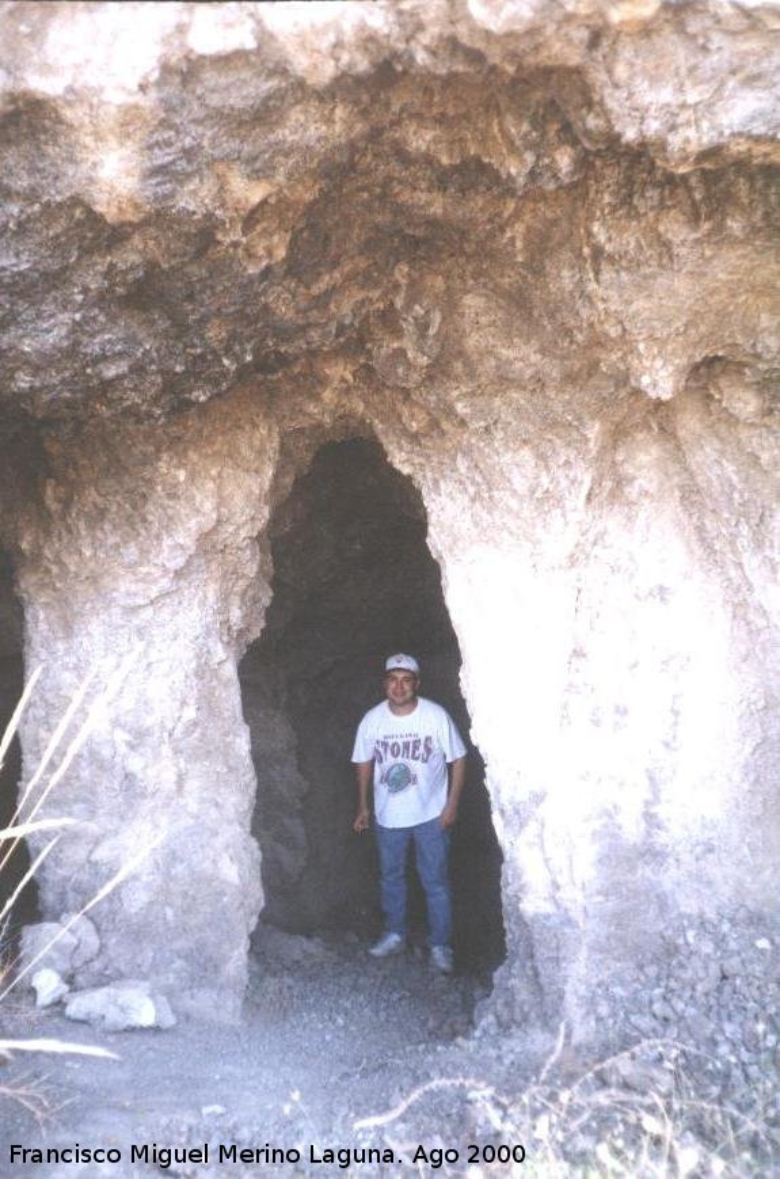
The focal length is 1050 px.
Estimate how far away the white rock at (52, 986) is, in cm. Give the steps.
Endpoints: (44, 968), (44, 1009)
Real span ≈ 12.2 cm
Span in the image = 1009 - 968 = 41 px
Distance = focal length × real span / span in the image = 1050 × 12.2 / 41 = 312.4 cm
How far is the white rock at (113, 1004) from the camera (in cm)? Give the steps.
Endpoints: (64, 1010), (169, 1004)
Real span ≈ 31.2 cm
Span in the image = √((169 - 64)² + (1010 - 1004)²) = 105 px
Distance = focal length × real span / span in the image = 1050 × 31.2 / 105 = 312.0 cm
